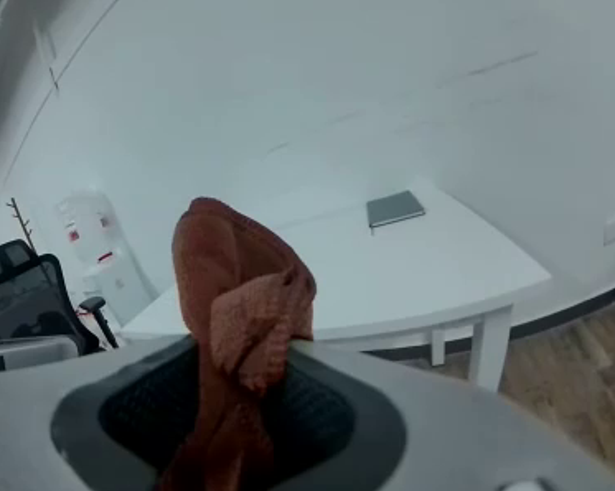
- Which object, the surface at <73, 243> or the surface at <25, 234>, has more distance to the camera?
- The surface at <25, 234>.
- 40cm — is the surface at <40, 277> closer than that to the camera? (Y/N)
- N.
- What depth would a depth sensor at the camera report for the surface at <178, 79>?
- Approximately 84.5cm.
- What is the Euclidean distance between the surface at <79, 188> and the surface at <73, 243>?
- Approximately 46.0cm.
- For this image, determine the depth of the surface at <79, 188>.
- Approximately 119.2cm.
- How far is the surface at <45, 267> from where the picture was taken?
- Approximately 80.3cm.
- Less than 67cm from the camera: is that where the surface at <5, 78> is? (Y/N)
- N.
- what's the real distance the surface at <45, 267> to the surface at <40, 277>
- Approximately 5.9cm.
